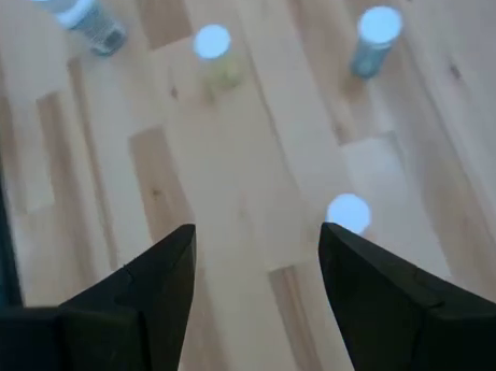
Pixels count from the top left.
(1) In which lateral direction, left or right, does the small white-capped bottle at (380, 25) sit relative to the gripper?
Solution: Right.
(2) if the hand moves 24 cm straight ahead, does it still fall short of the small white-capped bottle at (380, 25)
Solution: Nope.
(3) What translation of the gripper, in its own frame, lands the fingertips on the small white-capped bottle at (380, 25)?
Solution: Right: 9.2 cm / up: 7.1 cm / forward: 15.8 cm.
